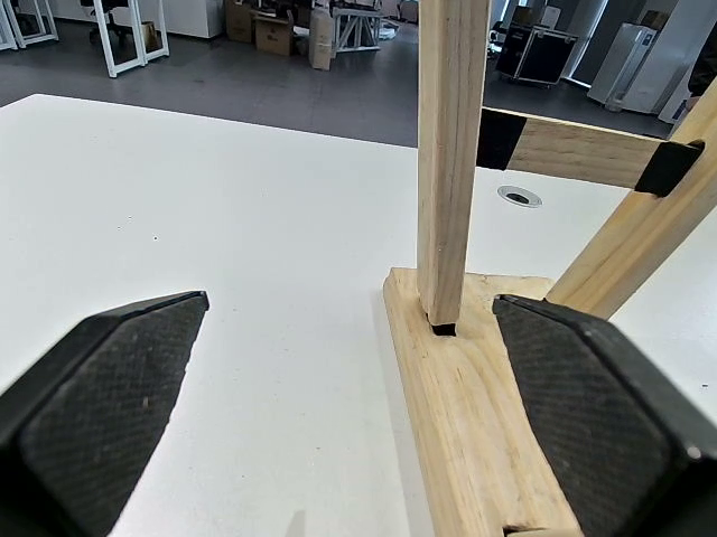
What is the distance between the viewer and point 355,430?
0.613ft

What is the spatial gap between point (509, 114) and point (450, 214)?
5.0 cm

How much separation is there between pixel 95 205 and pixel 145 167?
8.4 cm

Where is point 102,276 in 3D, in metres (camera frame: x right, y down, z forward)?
(-0.182, -0.006, 0.244)

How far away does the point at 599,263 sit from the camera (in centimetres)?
18.7

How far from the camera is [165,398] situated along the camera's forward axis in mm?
79

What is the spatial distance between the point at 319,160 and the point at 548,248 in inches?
11.81

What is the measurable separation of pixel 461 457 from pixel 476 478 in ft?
0.03

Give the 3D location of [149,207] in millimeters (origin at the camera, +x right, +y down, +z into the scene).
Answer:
(-193, -73, 316)

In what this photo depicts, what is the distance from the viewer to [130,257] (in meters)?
0.26

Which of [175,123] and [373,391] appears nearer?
[373,391]

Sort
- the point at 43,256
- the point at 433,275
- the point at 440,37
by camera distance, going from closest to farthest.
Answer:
the point at 440,37 < the point at 433,275 < the point at 43,256

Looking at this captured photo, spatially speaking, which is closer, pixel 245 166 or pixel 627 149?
pixel 627 149

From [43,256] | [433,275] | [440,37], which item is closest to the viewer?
[440,37]

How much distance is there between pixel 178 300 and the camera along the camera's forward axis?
88mm

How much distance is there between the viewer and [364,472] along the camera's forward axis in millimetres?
170

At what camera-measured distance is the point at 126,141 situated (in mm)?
404

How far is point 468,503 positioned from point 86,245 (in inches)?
12.22

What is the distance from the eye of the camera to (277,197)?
368 millimetres

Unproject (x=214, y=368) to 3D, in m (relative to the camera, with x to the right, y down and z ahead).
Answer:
(-0.085, 0.049, 0.202)

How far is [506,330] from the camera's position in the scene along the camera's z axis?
0.307 ft

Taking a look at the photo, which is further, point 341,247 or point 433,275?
point 341,247

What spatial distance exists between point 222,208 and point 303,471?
0.851 ft
